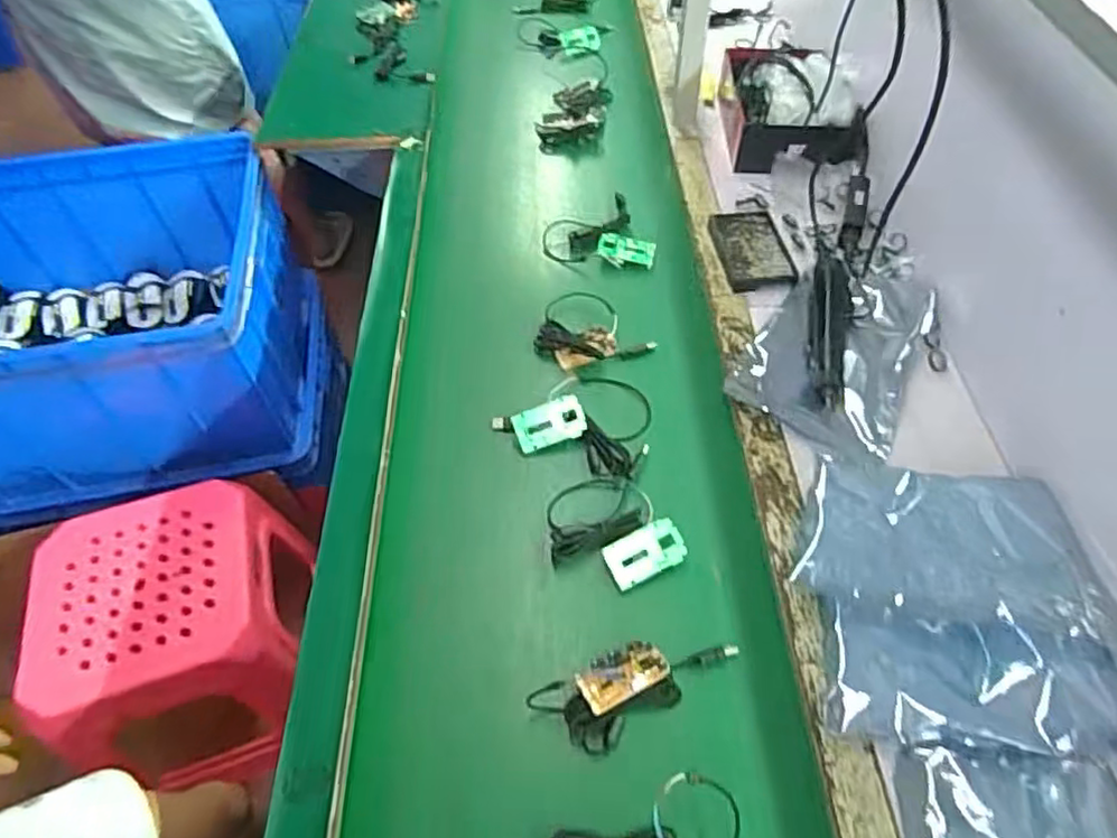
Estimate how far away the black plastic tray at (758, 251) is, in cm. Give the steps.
Edge pixels: (736, 210), (767, 288)
Real size ≈ 11.8 cm
Size in pixels = √((767 − 736)² + (288 − 210)²) = 84 px
Focal length ≈ 700 px
Depth = focal length × real size / size in pixels = 700 × 11.8 / 84 = 98.3 cm
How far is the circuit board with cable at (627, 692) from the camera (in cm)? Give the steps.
Edge pixels: (567, 733), (737, 646)
Real size ≈ 17.1 cm
Size in pixels = √((737 − 567)² + (733 − 646)²) = 191 px
Depth = focal length × real size / size in pixels = 700 × 17.1 / 191 = 62.7 cm
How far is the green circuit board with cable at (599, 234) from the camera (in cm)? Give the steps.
Edge pixels: (542, 247), (652, 248)
Real size ≈ 15.9 cm
Size in pixels = √((652 − 542)² + (248 − 247)²) = 110 px
Depth = focal length × real size / size in pixels = 700 × 15.9 / 110 = 101.2 cm
